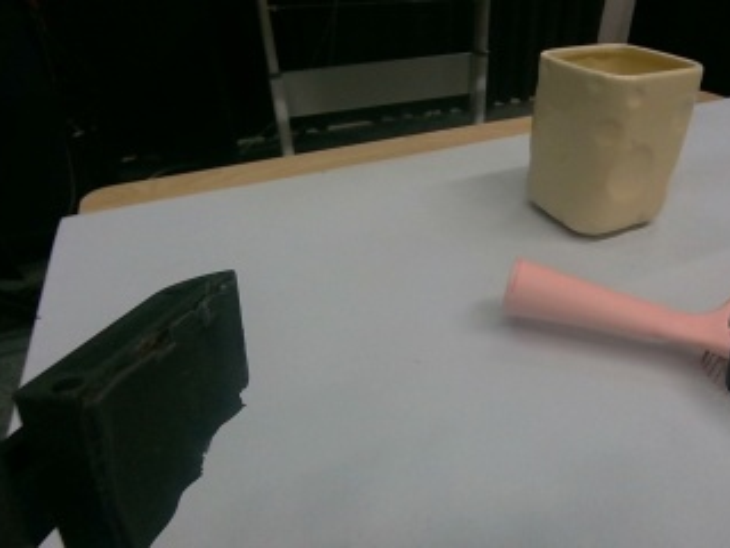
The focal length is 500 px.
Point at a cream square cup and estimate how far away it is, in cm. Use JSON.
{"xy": [617, 94], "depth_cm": 28.8}
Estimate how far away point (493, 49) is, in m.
1.86
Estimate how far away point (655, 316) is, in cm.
24.7
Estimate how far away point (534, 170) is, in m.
0.36
